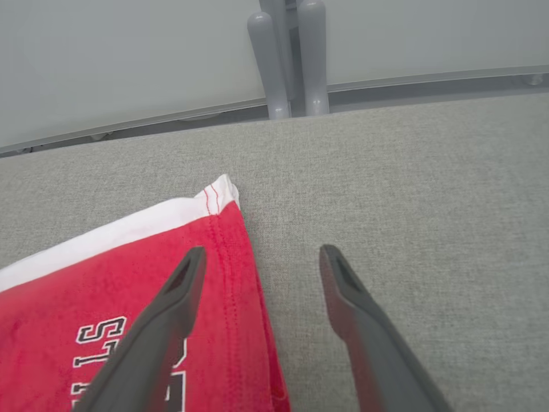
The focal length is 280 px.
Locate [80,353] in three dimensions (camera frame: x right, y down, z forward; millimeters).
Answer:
(-94, 71, 130)

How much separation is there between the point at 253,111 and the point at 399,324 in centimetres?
49.8

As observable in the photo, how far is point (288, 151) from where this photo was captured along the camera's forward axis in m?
0.187

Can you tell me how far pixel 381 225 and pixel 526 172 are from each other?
0.084 metres

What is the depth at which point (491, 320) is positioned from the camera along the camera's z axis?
12.5 centimetres

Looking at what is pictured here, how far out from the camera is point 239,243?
0.483 feet

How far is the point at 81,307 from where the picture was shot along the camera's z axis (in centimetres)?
13.5

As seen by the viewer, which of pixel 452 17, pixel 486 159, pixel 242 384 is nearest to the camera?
pixel 242 384

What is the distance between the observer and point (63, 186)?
201 mm

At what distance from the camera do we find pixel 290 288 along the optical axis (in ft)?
0.464

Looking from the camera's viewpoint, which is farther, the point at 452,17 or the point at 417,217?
the point at 452,17

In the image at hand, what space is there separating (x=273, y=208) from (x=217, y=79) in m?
0.400

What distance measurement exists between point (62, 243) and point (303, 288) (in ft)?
0.471

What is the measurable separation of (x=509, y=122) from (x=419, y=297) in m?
0.126

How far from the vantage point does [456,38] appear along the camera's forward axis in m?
0.438

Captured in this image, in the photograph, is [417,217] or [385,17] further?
[385,17]

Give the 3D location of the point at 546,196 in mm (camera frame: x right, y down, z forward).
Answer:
(138, -5, 147)

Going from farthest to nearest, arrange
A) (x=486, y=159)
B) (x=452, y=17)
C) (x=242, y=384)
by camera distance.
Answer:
(x=452, y=17)
(x=486, y=159)
(x=242, y=384)

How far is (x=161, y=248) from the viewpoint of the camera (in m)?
0.152

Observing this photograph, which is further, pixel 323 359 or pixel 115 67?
pixel 115 67

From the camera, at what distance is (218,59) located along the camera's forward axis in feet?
1.467

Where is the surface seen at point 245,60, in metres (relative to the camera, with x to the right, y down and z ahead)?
(-0.047, -0.235, 0.455)
